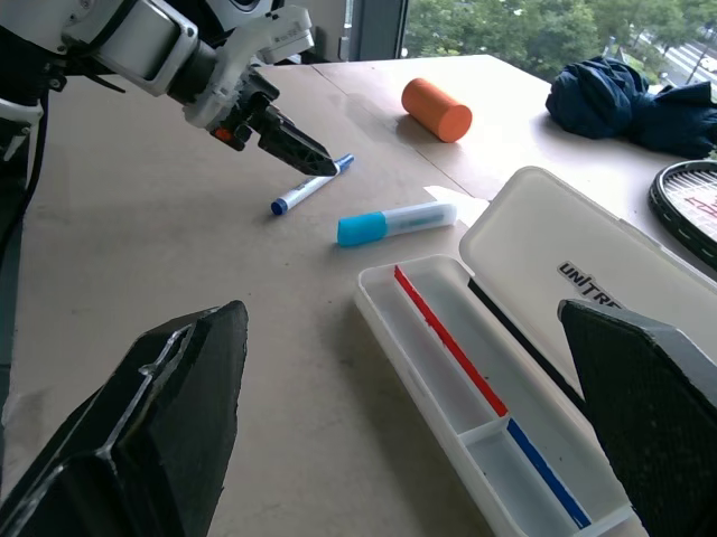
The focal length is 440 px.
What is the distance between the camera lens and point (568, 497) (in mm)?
211

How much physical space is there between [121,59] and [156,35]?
1.13 inches

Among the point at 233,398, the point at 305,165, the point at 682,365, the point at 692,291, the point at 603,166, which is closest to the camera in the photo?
the point at 682,365

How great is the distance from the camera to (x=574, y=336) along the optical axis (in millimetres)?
97

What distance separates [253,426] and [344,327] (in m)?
0.090

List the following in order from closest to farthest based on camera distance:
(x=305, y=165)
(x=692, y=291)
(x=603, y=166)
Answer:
(x=692, y=291) < (x=305, y=165) < (x=603, y=166)

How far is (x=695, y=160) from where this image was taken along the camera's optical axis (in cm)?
58.2

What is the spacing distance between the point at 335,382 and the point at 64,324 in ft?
0.571

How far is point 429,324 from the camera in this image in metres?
0.295

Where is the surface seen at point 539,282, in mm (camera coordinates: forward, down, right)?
(287, 8, 121)

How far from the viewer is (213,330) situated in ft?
0.260

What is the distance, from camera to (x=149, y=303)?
0.966ft

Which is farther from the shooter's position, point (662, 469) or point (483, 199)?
point (483, 199)

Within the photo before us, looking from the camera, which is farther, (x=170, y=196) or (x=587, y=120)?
(x=587, y=120)

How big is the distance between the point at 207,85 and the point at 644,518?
348 mm

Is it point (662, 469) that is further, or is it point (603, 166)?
point (603, 166)

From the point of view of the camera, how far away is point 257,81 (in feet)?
1.134

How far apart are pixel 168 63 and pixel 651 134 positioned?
607mm

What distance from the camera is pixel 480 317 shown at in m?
0.306

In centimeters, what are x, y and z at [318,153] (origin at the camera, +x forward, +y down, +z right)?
(38.4, -10.1, -3.0)

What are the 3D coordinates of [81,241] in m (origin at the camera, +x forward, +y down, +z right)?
(0.337, -0.022, -0.209)

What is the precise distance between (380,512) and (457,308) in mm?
149

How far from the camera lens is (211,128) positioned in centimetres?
34.3
